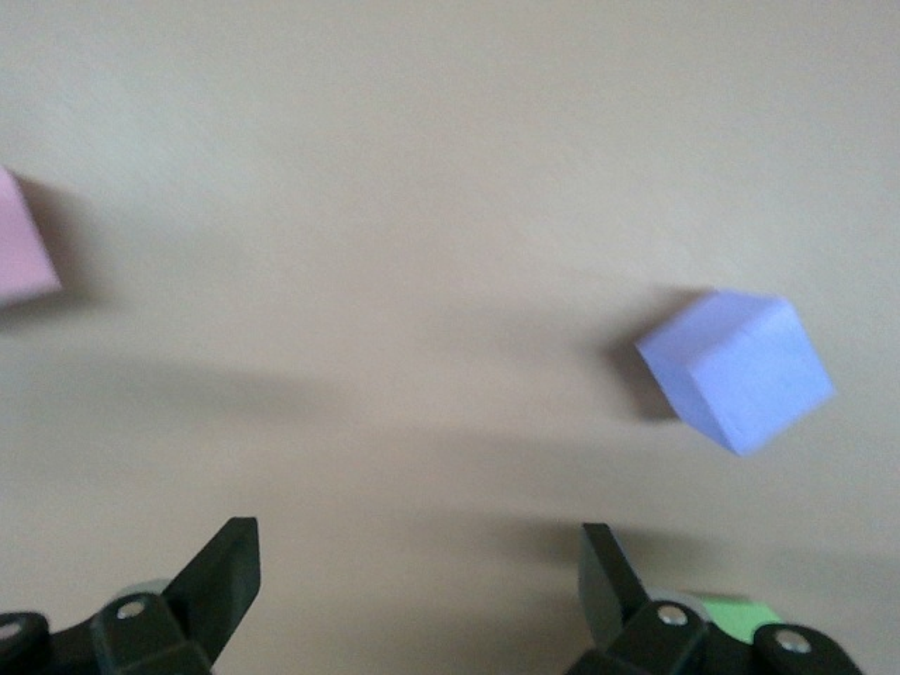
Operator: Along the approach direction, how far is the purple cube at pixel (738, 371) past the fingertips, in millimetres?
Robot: 114
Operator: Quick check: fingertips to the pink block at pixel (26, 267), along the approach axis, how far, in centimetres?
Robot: 11.3
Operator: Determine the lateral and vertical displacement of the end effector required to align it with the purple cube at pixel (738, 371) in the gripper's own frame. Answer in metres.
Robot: right: 0.154, up: 0.038
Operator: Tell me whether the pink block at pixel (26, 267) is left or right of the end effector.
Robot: left
